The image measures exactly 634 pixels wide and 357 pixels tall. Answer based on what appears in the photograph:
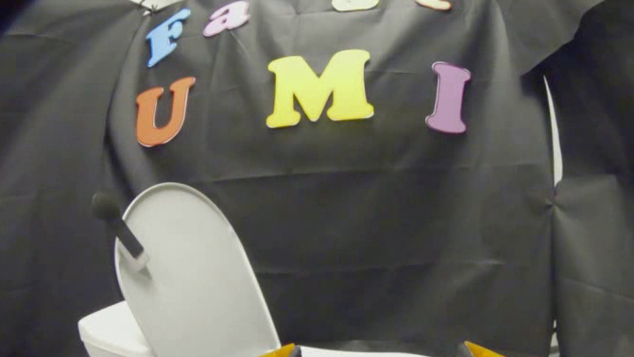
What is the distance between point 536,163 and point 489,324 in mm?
636

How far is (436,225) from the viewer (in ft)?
2.984

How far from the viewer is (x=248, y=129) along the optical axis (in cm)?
104.6

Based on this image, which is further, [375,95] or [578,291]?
[375,95]

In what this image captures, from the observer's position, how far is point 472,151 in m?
0.873

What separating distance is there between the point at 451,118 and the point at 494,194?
0.309m

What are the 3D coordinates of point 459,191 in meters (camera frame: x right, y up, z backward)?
(0.446, -0.036, -0.888)

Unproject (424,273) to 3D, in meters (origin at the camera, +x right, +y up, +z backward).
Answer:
(0.356, -0.362, -0.926)

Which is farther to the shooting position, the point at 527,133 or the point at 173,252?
the point at 527,133

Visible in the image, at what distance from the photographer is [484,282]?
82.5 centimetres

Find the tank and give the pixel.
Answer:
[119, 349]

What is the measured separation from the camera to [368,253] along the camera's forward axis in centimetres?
95.7

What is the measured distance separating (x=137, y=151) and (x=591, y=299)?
1.690m

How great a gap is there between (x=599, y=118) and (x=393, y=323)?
1.011 m

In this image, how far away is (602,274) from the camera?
0.428 meters

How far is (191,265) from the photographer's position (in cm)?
45.4

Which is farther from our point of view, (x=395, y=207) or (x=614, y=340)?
(x=395, y=207)

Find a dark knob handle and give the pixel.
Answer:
(117, 229)

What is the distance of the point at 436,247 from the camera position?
910 millimetres
